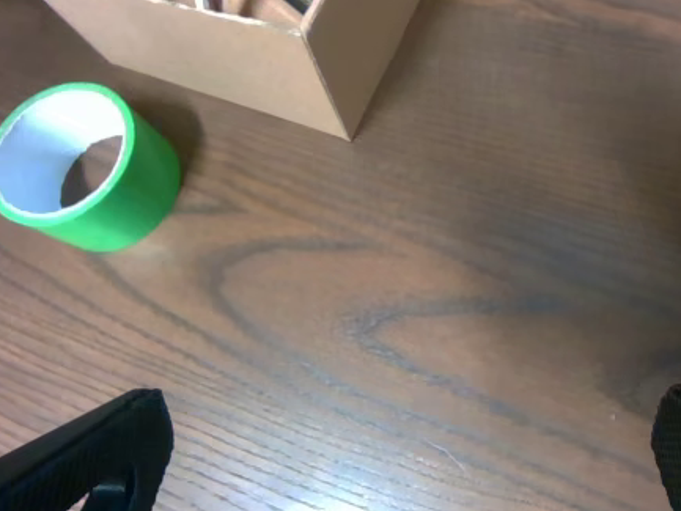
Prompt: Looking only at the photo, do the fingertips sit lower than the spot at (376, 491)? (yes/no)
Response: No.

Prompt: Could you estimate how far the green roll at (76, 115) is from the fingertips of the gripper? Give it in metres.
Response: About 0.31 metres.

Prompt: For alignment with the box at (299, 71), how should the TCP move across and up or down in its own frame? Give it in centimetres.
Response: 6 centimetres left and 4 centimetres up.

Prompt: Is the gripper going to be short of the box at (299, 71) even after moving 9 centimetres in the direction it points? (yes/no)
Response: Yes.

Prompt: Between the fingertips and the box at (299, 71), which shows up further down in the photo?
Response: The fingertips.

